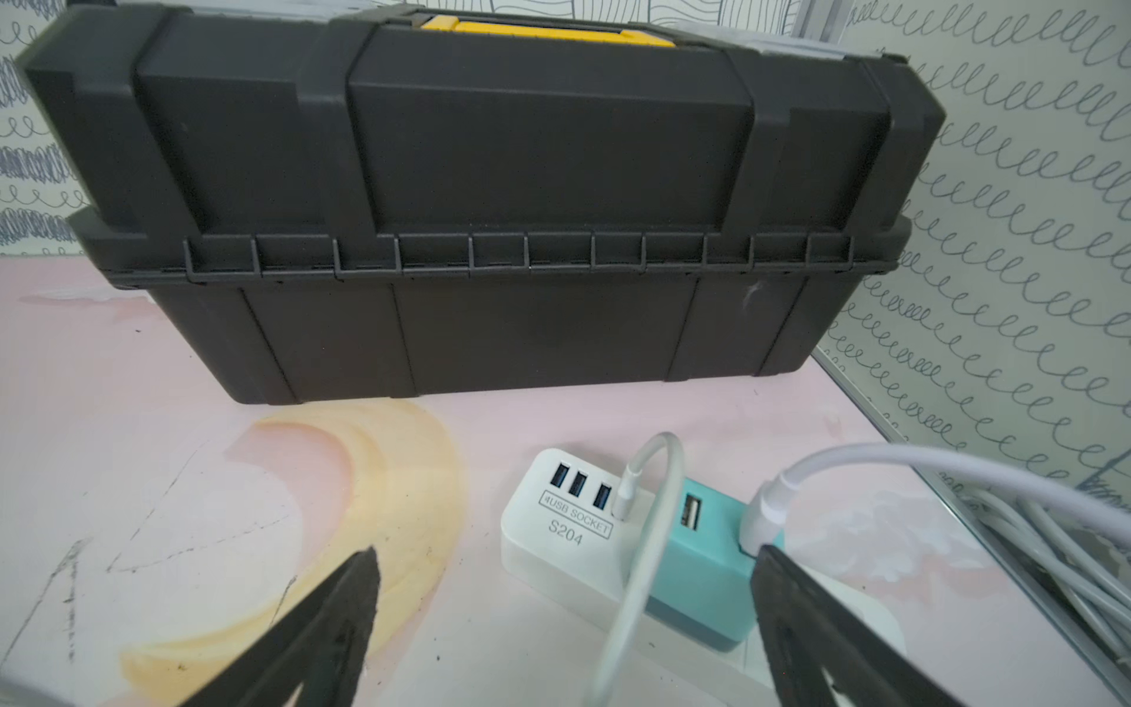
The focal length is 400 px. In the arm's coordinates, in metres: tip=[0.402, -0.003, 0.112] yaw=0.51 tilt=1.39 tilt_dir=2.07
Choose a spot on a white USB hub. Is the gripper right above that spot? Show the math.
White USB hub: at (562, 527)
Where the gripper would land: (547, 699)
Gap right in the picture: about 0.004 m
Gap up in the picture: about 0.048 m
Picture right, in the arm's axes = (cos(yaw), sin(yaw)) = (cos(0.51), sin(0.51)) = (0.873, 0.488)
Picture up, in the arm's axes = (-sin(yaw), cos(yaw)) = (-0.488, 0.873)
Move = gap right * picture right + gap up * picture up = 0.004 * (0.873, 0.488) + 0.048 * (-0.488, 0.873) = (-0.020, 0.044) m
Goal = tip + move = (0.402, -0.003) + (-0.020, 0.044) = (0.382, 0.041) m
Length of the move = sqrt((-0.020)^2 + 0.044^2) = 0.048 m
Lined up (within 0.02 m)? 0.048 >= 0.02, so no
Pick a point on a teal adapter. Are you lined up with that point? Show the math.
Teal adapter: at (705, 568)
Where the gripper would land: (547, 699)
Gap right in the picture: about 0.045 m
Gap up in the picture: about 0.014 m
Picture right, in the arm's axes = (cos(yaw), sin(yaw)) = (cos(0.51), sin(0.51)) = (0.873, 0.488)
Picture up, in the arm's axes = (-sin(yaw), cos(yaw)) = (-0.488, 0.873)
Move = gap right * picture right + gap up * picture up = 0.045 * (0.873, 0.488) + 0.014 * (-0.488, 0.873) = (0.032, 0.034) m
Goal = tip + move = (0.402, -0.003) + (0.032, 0.034) = (0.434, 0.031) m
Length of the move = sqrt(0.032^2 + 0.034^2) = 0.047 m
Lined up (within 0.02 m)? 0.047 >= 0.02, so no
